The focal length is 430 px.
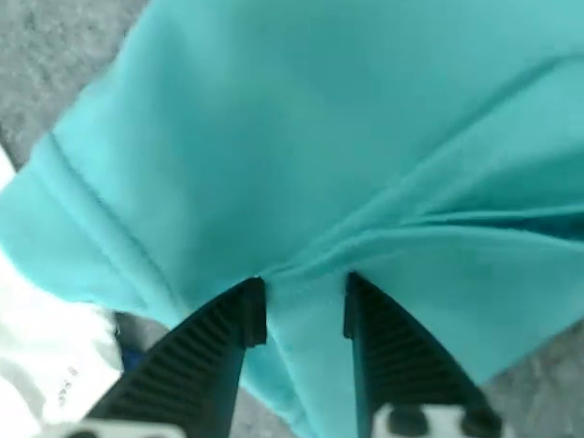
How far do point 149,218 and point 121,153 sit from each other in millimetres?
18

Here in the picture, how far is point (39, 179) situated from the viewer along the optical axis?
109mm

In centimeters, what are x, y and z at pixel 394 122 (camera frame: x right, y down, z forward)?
(2.8, -2.7, 12.0)

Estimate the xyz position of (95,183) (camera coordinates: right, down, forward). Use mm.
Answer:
(-49, -9, 109)

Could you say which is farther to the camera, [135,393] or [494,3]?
[494,3]

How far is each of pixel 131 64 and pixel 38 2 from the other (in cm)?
5.3

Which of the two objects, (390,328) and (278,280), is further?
(278,280)

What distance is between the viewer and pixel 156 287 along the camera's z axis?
11.4 centimetres

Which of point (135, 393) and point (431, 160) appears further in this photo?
point (431, 160)

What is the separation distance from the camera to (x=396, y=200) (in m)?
0.120

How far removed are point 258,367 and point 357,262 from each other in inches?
1.73

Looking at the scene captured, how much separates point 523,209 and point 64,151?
4.79 inches

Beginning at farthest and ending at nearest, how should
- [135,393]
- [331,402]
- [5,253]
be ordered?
[331,402] > [5,253] > [135,393]

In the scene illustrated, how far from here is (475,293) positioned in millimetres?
124

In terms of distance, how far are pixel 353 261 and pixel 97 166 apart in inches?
2.86

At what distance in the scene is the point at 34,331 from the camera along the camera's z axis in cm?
13.4

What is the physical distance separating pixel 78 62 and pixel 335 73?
0.267 ft

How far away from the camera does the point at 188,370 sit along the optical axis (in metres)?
0.092

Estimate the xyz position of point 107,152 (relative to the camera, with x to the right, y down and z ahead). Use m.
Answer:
(-0.046, -0.017, 0.109)

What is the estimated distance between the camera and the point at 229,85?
0.376ft

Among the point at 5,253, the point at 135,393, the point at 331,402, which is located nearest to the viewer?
the point at 135,393

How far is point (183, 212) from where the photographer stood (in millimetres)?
113

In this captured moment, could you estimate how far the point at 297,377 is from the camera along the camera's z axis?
129 mm
